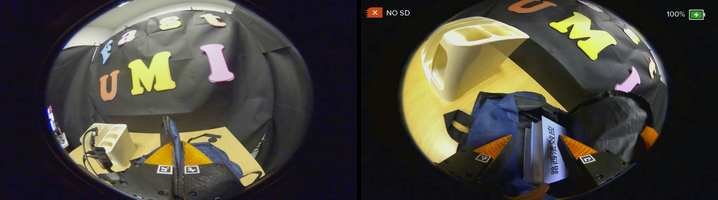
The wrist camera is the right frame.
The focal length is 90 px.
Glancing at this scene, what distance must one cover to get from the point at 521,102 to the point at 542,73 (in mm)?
320

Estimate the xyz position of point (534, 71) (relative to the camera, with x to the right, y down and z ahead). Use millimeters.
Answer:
(-27, -185, 453)

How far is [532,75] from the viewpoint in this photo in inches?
18.50

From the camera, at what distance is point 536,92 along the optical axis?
17.06 inches

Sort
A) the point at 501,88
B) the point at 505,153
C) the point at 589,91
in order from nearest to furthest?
the point at 505,153 < the point at 501,88 < the point at 589,91

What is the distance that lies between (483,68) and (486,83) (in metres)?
0.07

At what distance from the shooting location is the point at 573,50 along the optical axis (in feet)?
1.19

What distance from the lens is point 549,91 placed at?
515 millimetres

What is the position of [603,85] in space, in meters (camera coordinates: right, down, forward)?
(0.381, -0.106, 0.408)

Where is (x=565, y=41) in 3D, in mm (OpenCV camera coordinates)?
(134, -350, 342)

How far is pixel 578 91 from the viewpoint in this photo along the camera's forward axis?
1.544 ft

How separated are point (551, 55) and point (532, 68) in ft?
0.44

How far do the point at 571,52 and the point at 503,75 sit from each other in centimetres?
35.6

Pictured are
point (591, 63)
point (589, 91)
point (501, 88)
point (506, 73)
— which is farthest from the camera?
point (589, 91)

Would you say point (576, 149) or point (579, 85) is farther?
point (579, 85)

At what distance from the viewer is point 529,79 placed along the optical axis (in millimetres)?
449

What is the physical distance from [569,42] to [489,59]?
410mm

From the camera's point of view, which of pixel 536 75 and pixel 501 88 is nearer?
pixel 501 88

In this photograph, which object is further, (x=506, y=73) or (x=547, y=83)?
(x=547, y=83)

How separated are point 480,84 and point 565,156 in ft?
0.85

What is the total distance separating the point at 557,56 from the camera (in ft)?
1.28

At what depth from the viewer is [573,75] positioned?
43.1 cm

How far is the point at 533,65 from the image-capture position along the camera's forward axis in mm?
436
